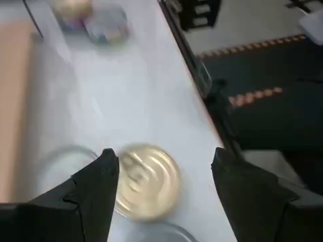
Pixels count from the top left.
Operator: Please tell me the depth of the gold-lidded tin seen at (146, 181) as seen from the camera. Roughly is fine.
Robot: About 25cm.
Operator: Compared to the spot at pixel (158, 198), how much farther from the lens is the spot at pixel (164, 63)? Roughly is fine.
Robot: About 20cm.
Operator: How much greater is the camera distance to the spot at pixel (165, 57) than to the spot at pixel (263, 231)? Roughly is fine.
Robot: About 37cm.
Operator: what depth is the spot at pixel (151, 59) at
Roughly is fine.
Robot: About 44cm.
